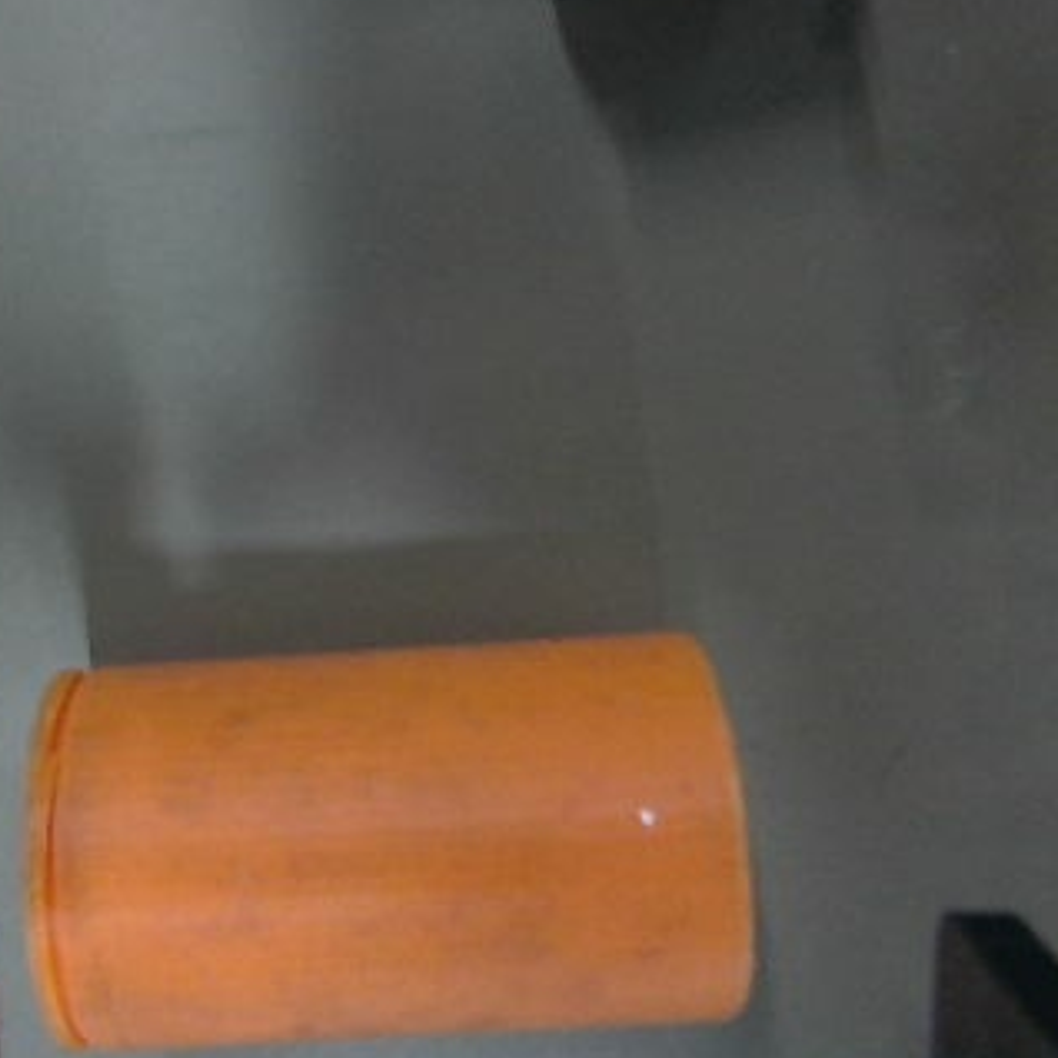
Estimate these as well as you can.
More than 22 millimetres wide: is that true of the plain orange cylinder? Reply YES or NO.

YES

Checking: how far is the plain orange cylinder from my camera right now? In millimeters, please. A rough figure will do. Don't use digits.

one hundred sixty-nine millimetres

Okay, and how long is the plain orange cylinder? In millimeters, please. A rough figure will do. Don't use digits.

seventy-nine millimetres

